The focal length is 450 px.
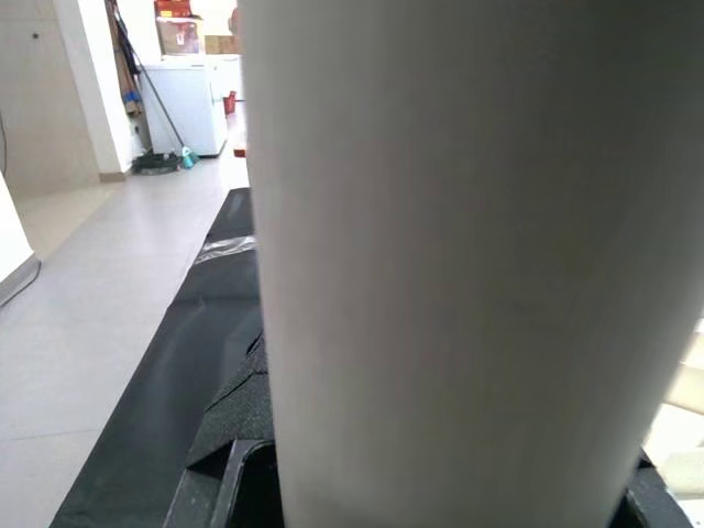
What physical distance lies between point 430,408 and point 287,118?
37mm

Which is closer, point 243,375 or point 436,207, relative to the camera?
point 436,207

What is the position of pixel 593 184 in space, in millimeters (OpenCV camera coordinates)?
(23, -7, 43)

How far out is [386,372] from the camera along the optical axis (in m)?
0.05

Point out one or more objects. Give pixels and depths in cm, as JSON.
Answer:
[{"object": "leg", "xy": [461, 265], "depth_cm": 4.5}]

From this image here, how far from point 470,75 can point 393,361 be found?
0.102 ft

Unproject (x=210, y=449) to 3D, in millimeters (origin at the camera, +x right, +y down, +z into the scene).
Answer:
(-21, 28, 65)

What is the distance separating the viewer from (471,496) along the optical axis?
0.06 metres

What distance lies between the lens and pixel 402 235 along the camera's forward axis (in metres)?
0.05

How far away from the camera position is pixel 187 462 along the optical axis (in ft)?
0.21

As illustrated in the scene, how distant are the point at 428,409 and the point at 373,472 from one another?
0.01 metres

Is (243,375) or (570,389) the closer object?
(570,389)

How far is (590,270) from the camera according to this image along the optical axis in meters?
0.04

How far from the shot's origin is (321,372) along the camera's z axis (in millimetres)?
55

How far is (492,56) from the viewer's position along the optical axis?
0.130 feet

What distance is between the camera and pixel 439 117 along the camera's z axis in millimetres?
42
